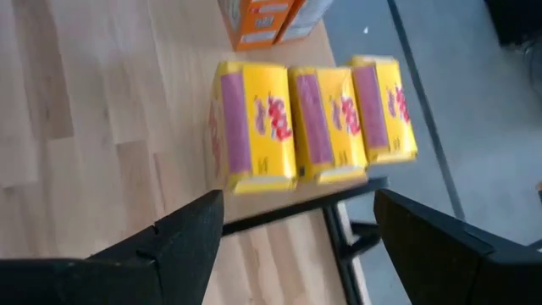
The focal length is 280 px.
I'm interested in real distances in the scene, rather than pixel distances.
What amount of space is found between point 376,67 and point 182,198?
30.8 centimetres

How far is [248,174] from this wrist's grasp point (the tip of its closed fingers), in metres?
0.040

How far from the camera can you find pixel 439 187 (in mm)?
1674

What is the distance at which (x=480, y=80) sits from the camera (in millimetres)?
1984

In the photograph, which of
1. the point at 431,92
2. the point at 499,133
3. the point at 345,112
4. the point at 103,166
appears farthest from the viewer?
the point at 499,133

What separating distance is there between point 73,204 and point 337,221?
1.219 ft

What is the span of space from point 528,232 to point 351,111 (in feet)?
8.021

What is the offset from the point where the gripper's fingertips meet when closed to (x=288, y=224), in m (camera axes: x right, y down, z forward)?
(0.009, 0.093, 0.317)

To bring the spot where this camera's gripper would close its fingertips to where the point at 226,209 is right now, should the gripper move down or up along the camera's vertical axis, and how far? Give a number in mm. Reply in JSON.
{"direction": "down", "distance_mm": 35}

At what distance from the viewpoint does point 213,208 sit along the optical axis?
9.2 cm

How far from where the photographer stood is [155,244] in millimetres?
64

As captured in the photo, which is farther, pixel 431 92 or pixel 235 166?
pixel 431 92

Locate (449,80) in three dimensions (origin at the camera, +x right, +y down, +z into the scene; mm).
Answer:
(1197, -496, 1876)

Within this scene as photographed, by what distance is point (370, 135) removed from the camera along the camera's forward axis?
0.172 m

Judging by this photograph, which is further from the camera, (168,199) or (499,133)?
(499,133)

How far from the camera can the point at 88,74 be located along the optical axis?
0.374m

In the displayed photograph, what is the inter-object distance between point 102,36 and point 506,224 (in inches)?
93.11

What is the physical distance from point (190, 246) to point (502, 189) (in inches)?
93.65

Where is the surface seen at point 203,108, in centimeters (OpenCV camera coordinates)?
(-7.0, -4.3, 26.7)

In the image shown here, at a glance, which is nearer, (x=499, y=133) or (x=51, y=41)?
(x=51, y=41)

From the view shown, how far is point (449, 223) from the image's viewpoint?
0.073 meters

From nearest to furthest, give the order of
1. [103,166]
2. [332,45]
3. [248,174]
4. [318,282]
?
[248,174]
[103,166]
[318,282]
[332,45]

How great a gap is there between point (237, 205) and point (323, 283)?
253 mm

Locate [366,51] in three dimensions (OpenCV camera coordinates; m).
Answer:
(0.558, -0.626, 1.684)

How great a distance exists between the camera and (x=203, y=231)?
0.084 meters

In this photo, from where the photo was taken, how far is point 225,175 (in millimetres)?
152

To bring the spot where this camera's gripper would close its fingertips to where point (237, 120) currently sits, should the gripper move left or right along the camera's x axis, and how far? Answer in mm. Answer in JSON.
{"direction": "left", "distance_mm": 31}
